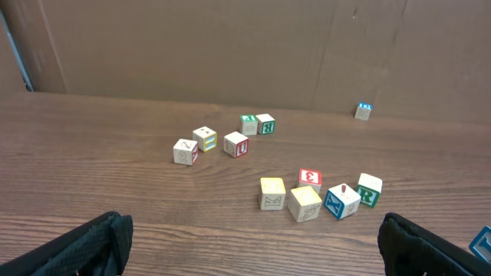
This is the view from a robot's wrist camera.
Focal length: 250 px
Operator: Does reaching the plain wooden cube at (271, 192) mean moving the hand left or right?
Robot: I'm going with right.
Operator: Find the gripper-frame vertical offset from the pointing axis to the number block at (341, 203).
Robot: It's 137 mm down in the gripper's frame.
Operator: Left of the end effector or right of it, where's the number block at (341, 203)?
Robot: I'd say right.
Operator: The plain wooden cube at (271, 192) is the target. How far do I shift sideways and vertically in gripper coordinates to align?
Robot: Move 33 mm right and 127 mm down.
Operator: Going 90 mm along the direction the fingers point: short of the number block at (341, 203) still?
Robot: Yep.
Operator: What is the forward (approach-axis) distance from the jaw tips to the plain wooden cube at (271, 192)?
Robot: About 182 mm, forward only.
